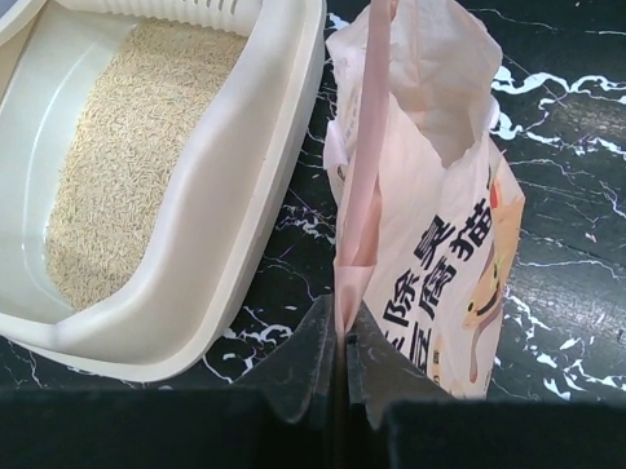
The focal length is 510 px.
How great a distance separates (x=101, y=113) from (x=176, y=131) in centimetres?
9.3

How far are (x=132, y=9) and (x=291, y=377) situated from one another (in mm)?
446

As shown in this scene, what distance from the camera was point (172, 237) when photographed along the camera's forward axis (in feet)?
1.040

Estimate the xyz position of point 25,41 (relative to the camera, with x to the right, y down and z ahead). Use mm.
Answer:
(-249, -167, 454)

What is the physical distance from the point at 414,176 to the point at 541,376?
0.270 metres

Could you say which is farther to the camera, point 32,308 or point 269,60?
point 32,308

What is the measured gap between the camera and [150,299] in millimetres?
315

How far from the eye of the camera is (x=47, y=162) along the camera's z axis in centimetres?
51.3

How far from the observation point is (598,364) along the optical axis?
0.352 m

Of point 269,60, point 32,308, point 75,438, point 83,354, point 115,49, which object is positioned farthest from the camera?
point 115,49

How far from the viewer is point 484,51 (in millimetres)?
200

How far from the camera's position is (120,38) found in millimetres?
532

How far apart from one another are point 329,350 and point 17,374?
0.510 metres

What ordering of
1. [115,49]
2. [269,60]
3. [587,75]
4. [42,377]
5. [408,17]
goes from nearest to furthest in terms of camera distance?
1. [408,17]
2. [269,60]
3. [587,75]
4. [42,377]
5. [115,49]

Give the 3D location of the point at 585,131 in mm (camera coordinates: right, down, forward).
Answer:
(217, -83, 387)

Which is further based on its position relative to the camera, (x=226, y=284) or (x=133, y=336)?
(x=226, y=284)

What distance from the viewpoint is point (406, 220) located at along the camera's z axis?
0.169 metres

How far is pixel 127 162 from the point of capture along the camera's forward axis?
0.476 meters

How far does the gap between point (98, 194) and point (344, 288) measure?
1.378ft

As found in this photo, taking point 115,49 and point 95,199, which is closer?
point 95,199

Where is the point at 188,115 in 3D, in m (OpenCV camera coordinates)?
(-0.115, -0.111, 0.480)

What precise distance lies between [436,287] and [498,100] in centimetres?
27.0

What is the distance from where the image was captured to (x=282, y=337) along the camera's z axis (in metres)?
0.429
